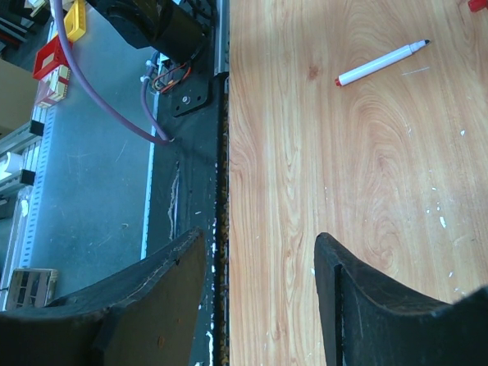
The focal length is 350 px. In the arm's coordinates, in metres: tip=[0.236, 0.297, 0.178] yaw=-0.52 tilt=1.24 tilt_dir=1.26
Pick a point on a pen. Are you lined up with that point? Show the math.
Pen: at (408, 49)
Where the gripper would land if it went straight down: (376, 268)
Offset right in the image: about 0.049 m
Offset up in the image: about 0.182 m
Image right, in the arm's axes = (cos(yaw), sin(yaw)) = (cos(-0.52), sin(-0.52)) = (0.868, -0.497)
Image up, in the arm's axes = (-sin(yaw), cos(yaw)) = (0.497, 0.868)
Move = offset right * image right + offset up * image up = 0.049 * (0.868, -0.497) + 0.182 * (0.497, 0.868) = (0.133, 0.134) m
Goal = tip + move = (0.236, 0.297) + (0.133, 0.134) = (0.369, 0.431) m
Length of the move = sqrt(0.133^2 + 0.134^2) = 0.189 m
Lined up (within 0.02 m)? 0.189 >= 0.02, so no
